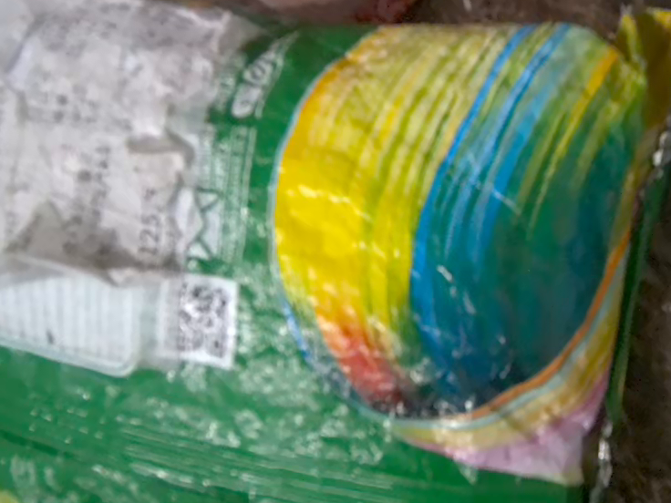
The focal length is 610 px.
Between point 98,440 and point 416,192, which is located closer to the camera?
point 416,192

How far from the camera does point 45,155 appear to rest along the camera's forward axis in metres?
0.097

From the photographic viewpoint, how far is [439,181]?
71 mm

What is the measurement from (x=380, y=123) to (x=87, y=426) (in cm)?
5.8

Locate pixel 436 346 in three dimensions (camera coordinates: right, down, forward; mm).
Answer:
(12, 11, 73)

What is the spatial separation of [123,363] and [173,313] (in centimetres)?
1.1

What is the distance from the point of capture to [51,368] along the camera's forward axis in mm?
99

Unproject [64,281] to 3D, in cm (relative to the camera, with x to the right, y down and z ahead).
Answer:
(-3.3, 0.4, 9.5)

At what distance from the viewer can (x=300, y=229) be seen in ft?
0.260

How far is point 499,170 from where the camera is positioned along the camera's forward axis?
0.228ft

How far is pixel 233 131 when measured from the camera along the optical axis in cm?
8.5

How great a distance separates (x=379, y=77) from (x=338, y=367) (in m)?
0.034

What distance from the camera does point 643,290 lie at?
0.097 m

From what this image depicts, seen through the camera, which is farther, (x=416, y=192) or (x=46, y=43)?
(x=46, y=43)

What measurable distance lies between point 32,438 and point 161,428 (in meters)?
0.022

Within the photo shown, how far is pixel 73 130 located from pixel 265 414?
4.3 cm

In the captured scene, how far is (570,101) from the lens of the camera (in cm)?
6.9

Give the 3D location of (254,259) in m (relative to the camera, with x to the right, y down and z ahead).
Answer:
(-0.009, 0.001, 0.083)

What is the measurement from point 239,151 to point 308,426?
3.3 cm

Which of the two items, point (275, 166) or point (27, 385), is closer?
point (275, 166)

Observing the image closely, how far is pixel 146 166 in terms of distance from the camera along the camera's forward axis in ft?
0.296
